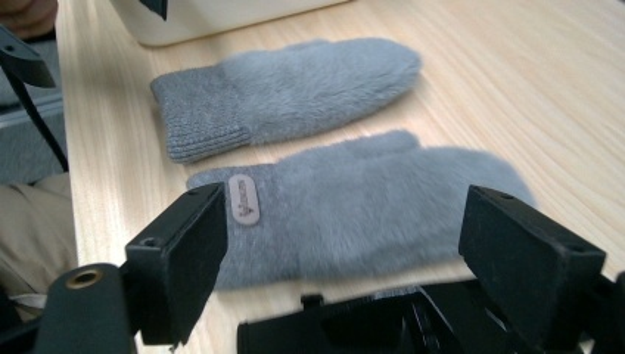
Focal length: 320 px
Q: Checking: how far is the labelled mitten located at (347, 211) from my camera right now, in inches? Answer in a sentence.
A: In this image, the depth of the labelled mitten located at (347, 211) is roughly 7.8 inches.
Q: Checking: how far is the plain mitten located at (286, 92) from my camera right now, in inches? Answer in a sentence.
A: In this image, the depth of the plain mitten located at (286, 92) is roughly 10.0 inches.
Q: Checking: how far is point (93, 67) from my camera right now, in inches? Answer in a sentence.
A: In this image, the depth of point (93, 67) is roughly 12.0 inches.
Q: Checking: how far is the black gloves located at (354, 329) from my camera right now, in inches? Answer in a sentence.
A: In this image, the depth of the black gloves located at (354, 329) is roughly 7.2 inches.
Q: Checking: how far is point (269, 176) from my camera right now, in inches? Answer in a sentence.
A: In this image, the depth of point (269, 176) is roughly 8.4 inches.
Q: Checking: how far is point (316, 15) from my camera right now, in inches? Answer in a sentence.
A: In this image, the depth of point (316, 15) is roughly 13.8 inches.
